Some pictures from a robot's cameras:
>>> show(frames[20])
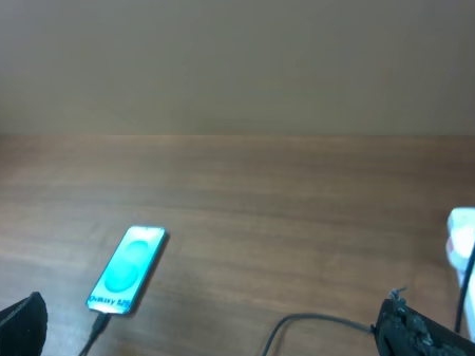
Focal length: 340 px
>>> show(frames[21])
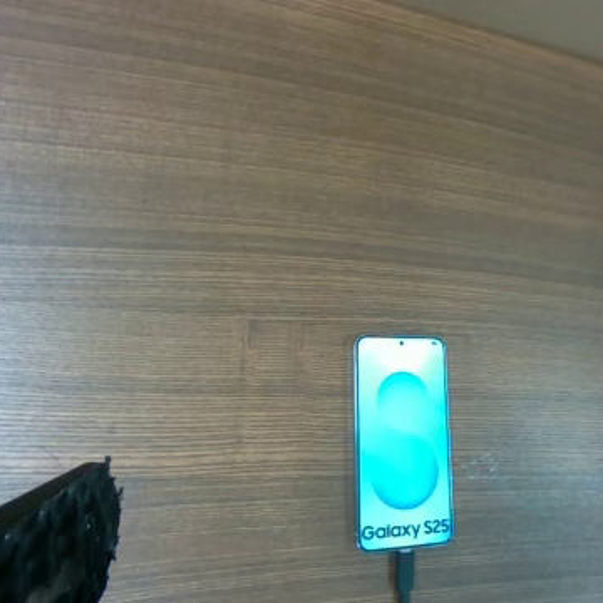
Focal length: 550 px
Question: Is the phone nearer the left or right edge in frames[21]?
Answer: right

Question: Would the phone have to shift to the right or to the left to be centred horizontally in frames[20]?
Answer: right

